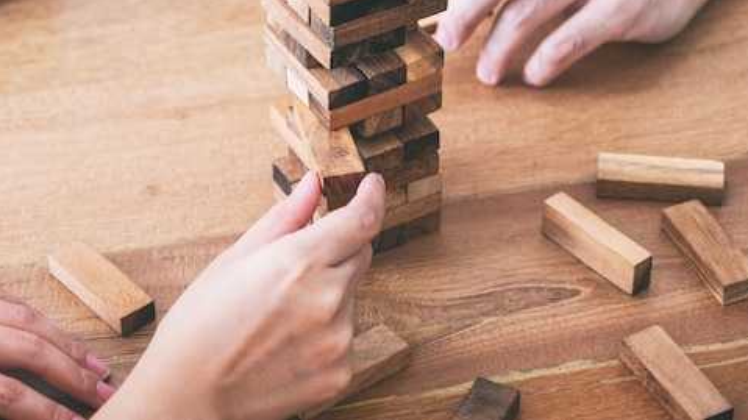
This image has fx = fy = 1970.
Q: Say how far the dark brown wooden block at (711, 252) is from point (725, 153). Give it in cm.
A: 9.3
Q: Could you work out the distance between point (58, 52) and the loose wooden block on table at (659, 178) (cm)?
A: 38.0
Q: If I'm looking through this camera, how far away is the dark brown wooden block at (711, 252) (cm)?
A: 105.8
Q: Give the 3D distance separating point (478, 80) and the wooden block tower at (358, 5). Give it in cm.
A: 21.2
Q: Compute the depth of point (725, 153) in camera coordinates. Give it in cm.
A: 113.3
